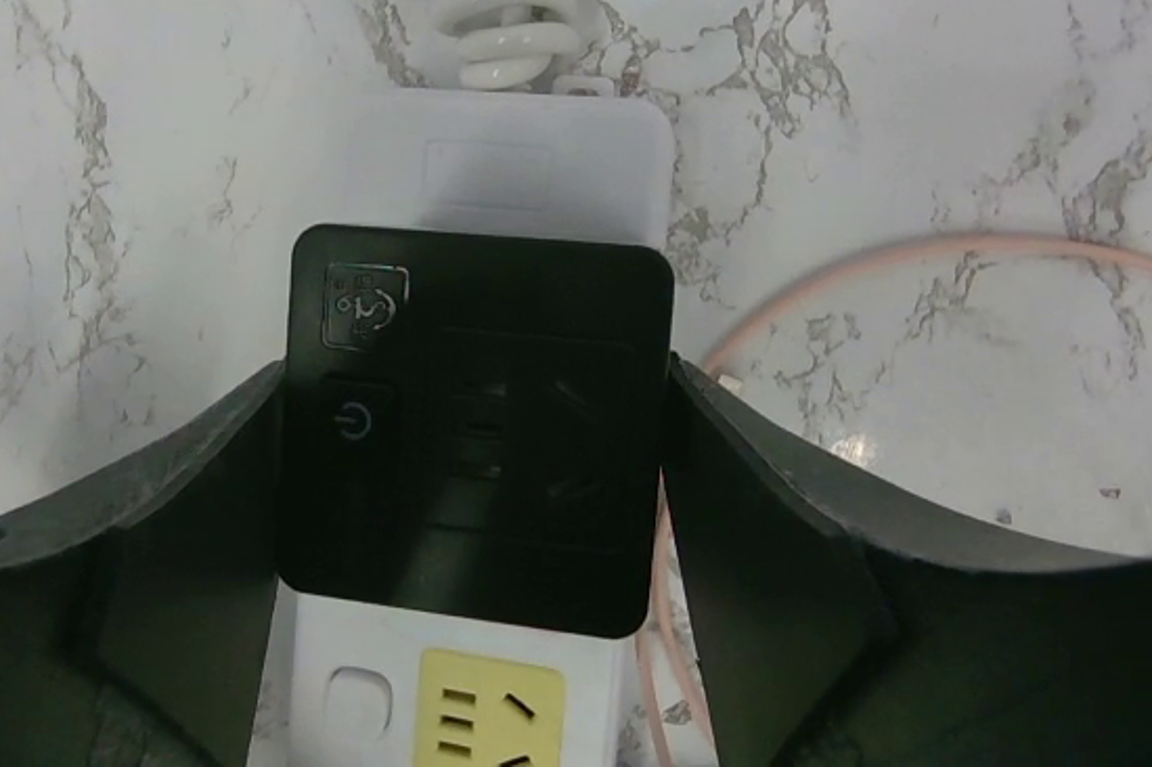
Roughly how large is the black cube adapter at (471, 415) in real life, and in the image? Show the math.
Actual span ≈ 5.7 cm
Edge pixels: (457, 615), (485, 236)
Span in the image = √((485 − 457)² + (615 − 236)²) = 380 px
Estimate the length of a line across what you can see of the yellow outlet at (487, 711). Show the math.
Actual span ≈ 3.3 cm
Edge pixels: (419, 707), (561, 717)
Span in the image = √((561 − 419)² + (717 − 707)²) = 142 px
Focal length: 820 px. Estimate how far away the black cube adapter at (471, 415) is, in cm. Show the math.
Distance = focal length × actual span ÷ span in the image = 820 × 5.7 ÷ 380 = 12.3 cm
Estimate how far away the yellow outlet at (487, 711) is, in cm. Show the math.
Distance = focal length × actual span ÷ span in the image = 820 × 3.3 ÷ 142 = 19.1 cm
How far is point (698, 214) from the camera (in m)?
0.202
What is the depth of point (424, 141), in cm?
18.3
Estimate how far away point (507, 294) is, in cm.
12.0
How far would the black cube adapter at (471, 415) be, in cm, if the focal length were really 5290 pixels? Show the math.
Distance = focal length × actual span ÷ span in the image = 5290 × 5.7 ÷ 380 = 79.3 cm
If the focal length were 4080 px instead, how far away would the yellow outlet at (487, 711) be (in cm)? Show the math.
Distance = focal length × actual span ÷ span in the image = 4080 × 3.3 ÷ 142 = 94.8 cm
